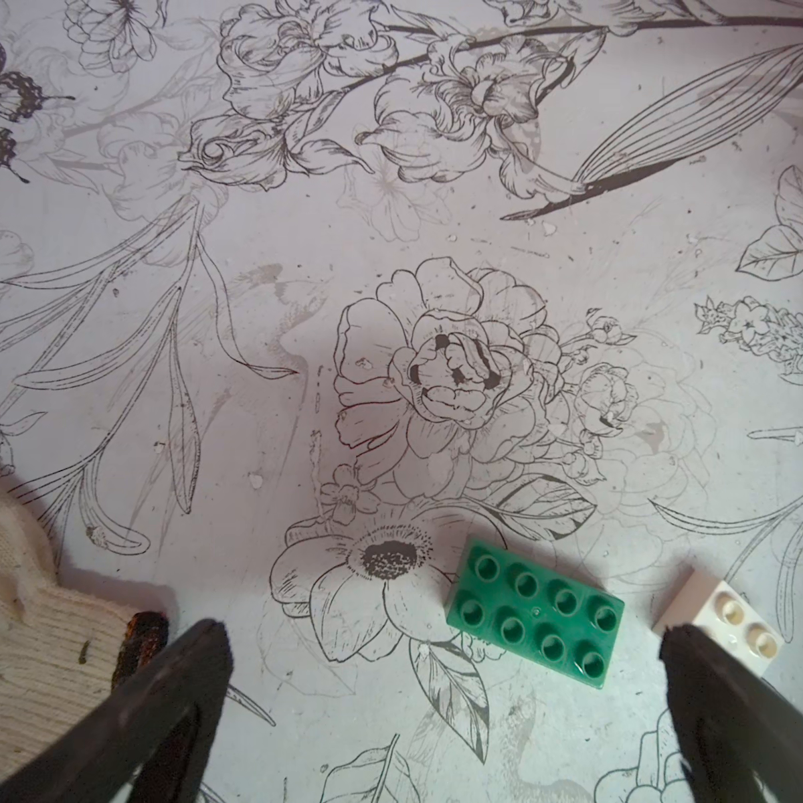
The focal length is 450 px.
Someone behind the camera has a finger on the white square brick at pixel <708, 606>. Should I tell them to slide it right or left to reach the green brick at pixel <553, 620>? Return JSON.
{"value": "left"}

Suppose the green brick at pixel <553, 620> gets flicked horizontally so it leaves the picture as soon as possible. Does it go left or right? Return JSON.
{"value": "right"}

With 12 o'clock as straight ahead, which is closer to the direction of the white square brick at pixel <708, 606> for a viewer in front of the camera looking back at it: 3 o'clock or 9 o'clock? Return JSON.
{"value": "9 o'clock"}

